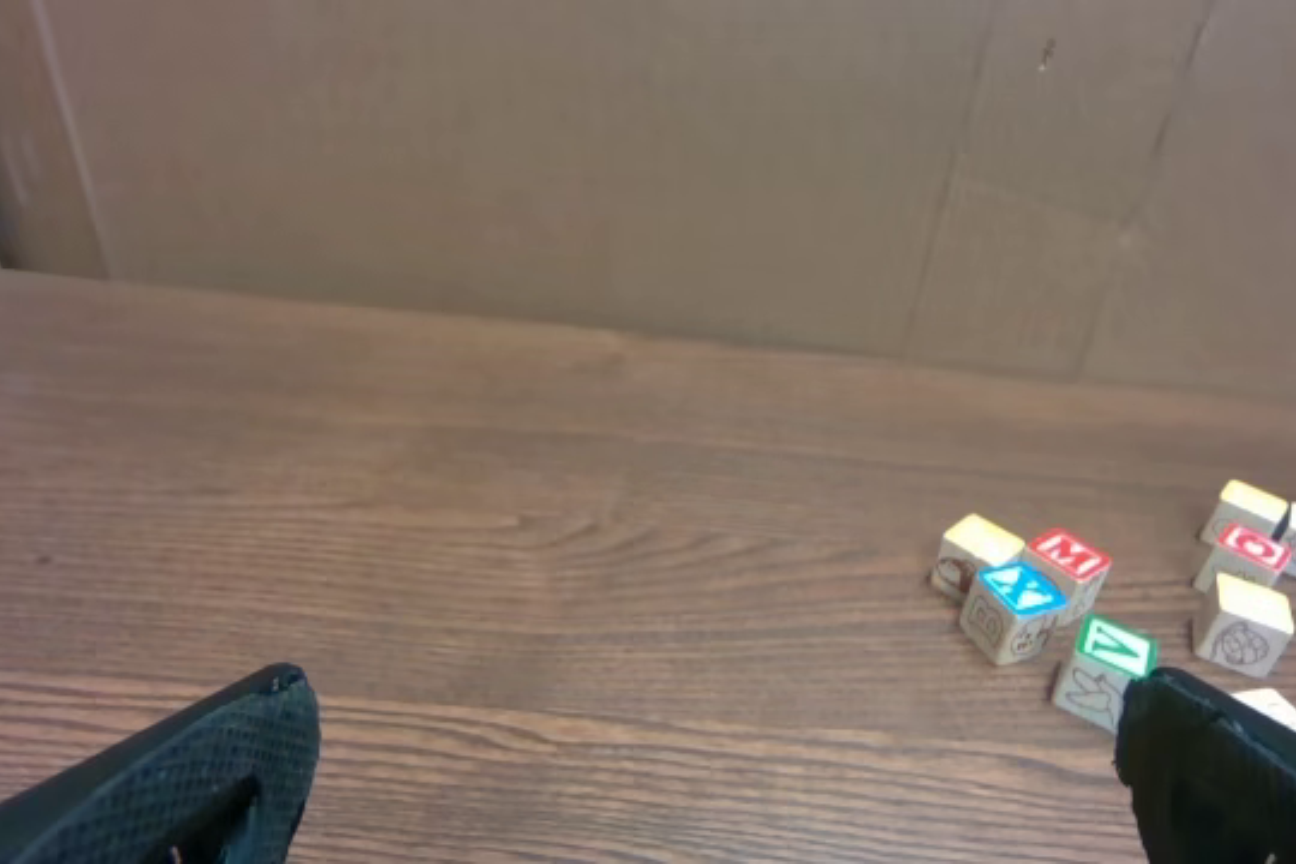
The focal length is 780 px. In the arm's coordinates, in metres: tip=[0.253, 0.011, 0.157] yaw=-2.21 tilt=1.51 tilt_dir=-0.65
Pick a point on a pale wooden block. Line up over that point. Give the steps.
Pale wooden block: pixel (1242, 632)
Spot straight below the gripper: below the image
Offset right in the image ≈ 0.258 m
Offset up in the image ≈ 0.193 m
Image right, in the arm's axes = (cos(yaw), sin(yaw)) = (cos(-2.21), sin(-2.21)) = (-0.597, -0.803)
Image up, in the arm's axes = (-sin(yaw), cos(yaw)) = (0.803, -0.597)
Move = offset right × image right + offset up × image up = 0.258 × (-0.597, -0.803) + 0.193 × (0.803, -0.597) = (0.001, -0.322) m
Goal = tip + move = (0.253, 0.011) + (0.001, -0.322) = (0.254, -0.311) m
Length of the move = √(0.001² + (-0.322)²) = 0.322 m
Lined up to begin with (within 0.02 m)? 0.322 ≥ 0.02, so no
